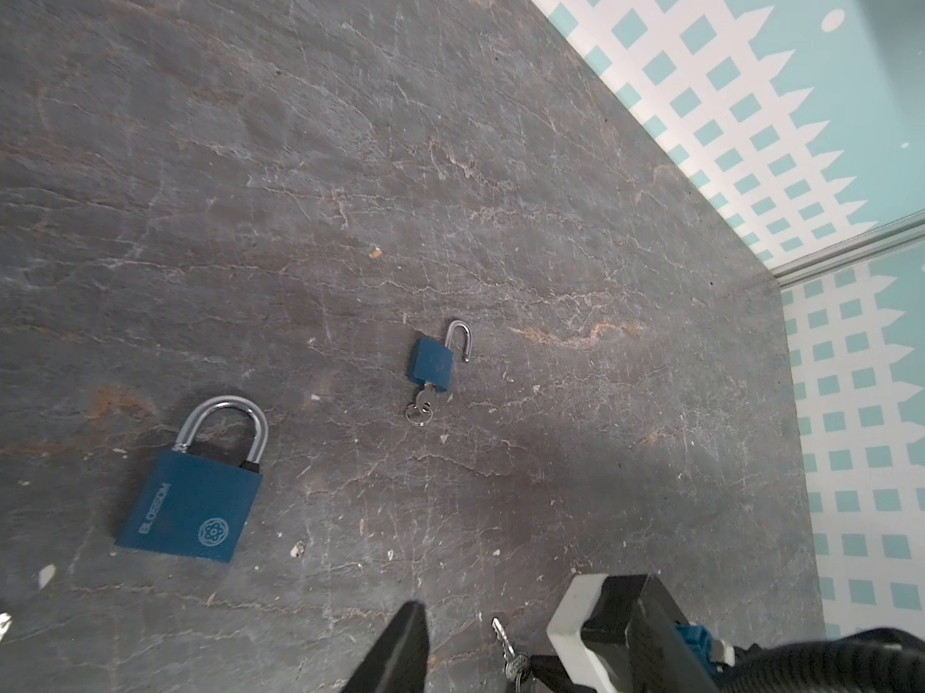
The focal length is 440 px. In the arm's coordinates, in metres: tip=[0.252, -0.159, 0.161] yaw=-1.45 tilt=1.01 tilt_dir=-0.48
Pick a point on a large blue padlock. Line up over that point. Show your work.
Large blue padlock: pixel (189, 503)
Going straight down, the gripper lands at: (298, 577)
Error right in the image ≈ -0.048 m
Error up in the image ≈ 0.030 m
Image right, in the arm's axes = (cos(yaw), sin(yaw)) = (cos(-1.45), sin(-1.45)) = (0.121, -0.993)
Image up, in the arm's axes = (-sin(yaw), cos(yaw)) = (0.993, 0.121)
Move = error right × image right + error up × image up = -0.048 × (0.121, -0.993) + 0.030 × (0.993, 0.121) = (0.024, 0.051) m
New position = tip + move = (0.252, -0.159) + (0.024, 0.051) = (0.276, -0.108) m
Distance to move = √(0.024² + 0.051²) = 0.056 m
Already lined up (within 0.02 m)? 0.056 ≥ 0.02, so no
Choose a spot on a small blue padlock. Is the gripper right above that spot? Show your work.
Small blue padlock: pixel (433, 364)
Going straight down, the gripper lands at: (298, 577)
Error right in the image ≈ 0.056 m
Error up in the image ≈ 0.108 m
Image right, in the arm's axes = (cos(yaw), sin(yaw)) = (cos(-1.45), sin(-1.45)) = (0.121, -0.993)
Image up, in the arm's axes = (-sin(yaw), cos(yaw)) = (0.993, 0.121)
Move = error right × image right + error up × image up = 0.056 × (0.121, -0.993) + 0.108 × (0.993, 0.121) = (0.114, -0.043) m
New position = tip + move = (0.252, -0.159) + (0.114, -0.043) = (0.366, -0.202) m
Distance to move = √(0.114² + (-0.043)²) = 0.122 m
Lined up (within 0.02 m)? 0.122 ≥ 0.02, so no
